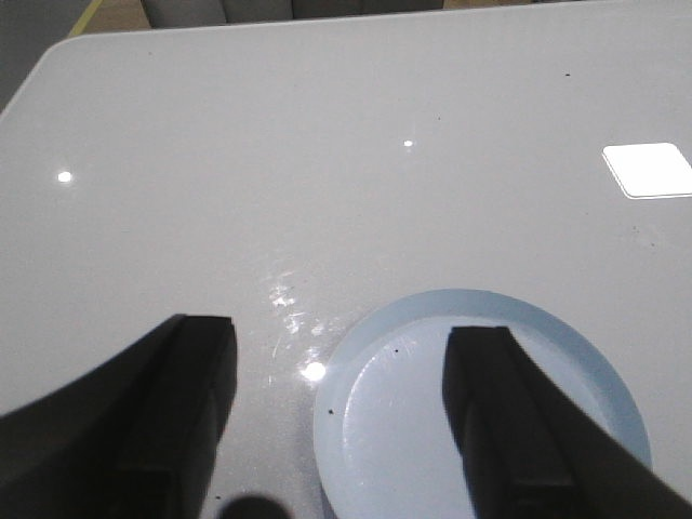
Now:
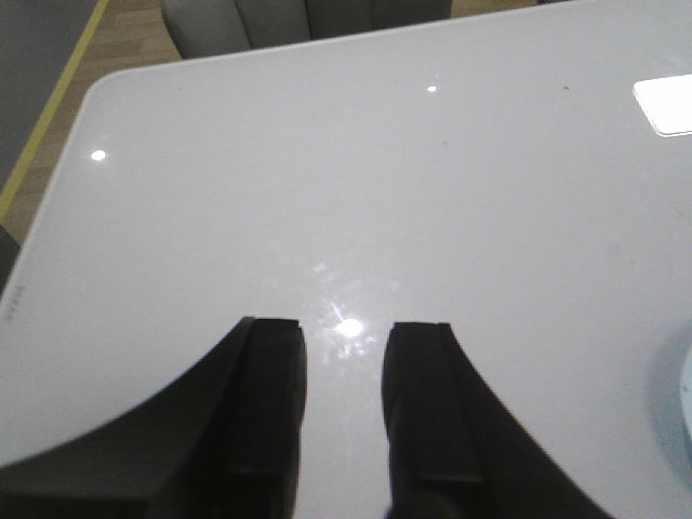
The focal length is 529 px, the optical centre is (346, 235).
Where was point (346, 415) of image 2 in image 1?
[314, 392]
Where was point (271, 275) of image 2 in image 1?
[237, 236]
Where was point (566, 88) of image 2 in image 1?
[570, 78]
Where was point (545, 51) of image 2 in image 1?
[547, 45]
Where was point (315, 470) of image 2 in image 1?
[270, 456]
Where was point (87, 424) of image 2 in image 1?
out of view
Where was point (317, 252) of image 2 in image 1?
[292, 216]
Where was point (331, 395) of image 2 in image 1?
[297, 368]
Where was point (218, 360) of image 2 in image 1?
on the gripper
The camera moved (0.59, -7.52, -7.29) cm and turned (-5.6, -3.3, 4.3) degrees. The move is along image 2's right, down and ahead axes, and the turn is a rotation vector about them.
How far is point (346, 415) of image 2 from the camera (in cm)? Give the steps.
In image 1: (314, 392)
Lens distortion: small
Without the rotation = (314, 392) rotated by (5.6, 3.3, -4.3) degrees = (355, 338)
Disparity in y = 338 - 415 = -77 px
Pixels from centre = 338 - 235 = 103 px
Depth = (focal length * move down - pixels from centre * move ahead) / disparity = (529 * (-7.52) - 103 * (-7.29)) / (-77) = (-3978.08 - (-750.87)) / (-77) = -3227.21 / (-77) = 41.9 cm
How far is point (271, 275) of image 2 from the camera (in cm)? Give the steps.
In image 1: (237, 236)
Lens distortion: small
Without the rotation = (237, 236) rotated by (5.6, 3.3, -4.3) degrees = (267, 191)
Disparity in y = 191 - 275 = -84 px
Pixels from centre = 191 - 235 = -44 px
Depth = (focal length * move down - pixels from centre * move ahead) / disparity = (529 * (-7.52) - (-44) * (-7.29)) / (-84) = (-3978.08 - 320.76) / (-84) = -4298.84 / (-84) = 51.2 cm
